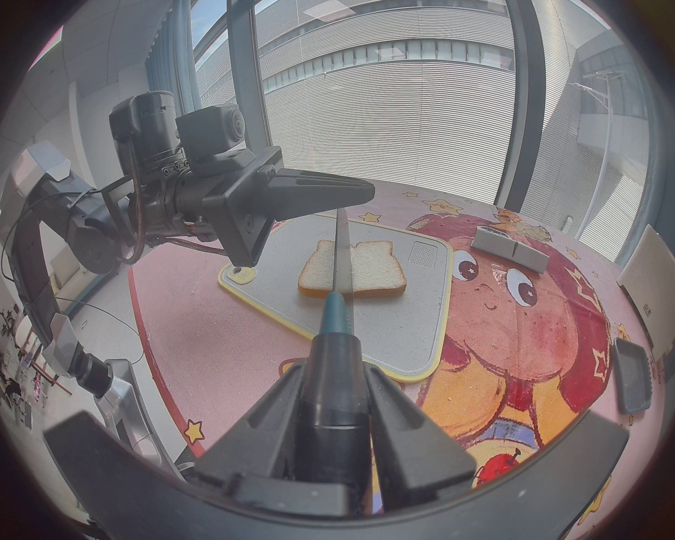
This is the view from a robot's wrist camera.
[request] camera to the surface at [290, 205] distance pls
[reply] roughly 0.117 metres
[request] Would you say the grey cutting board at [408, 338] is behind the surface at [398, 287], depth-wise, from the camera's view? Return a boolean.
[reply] false
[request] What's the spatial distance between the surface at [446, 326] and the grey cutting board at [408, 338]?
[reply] roughly 0.039 metres
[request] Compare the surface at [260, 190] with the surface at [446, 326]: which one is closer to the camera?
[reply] the surface at [260, 190]
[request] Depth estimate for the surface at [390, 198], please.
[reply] roughly 0.363 metres
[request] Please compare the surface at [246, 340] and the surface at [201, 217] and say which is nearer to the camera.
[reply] the surface at [201, 217]
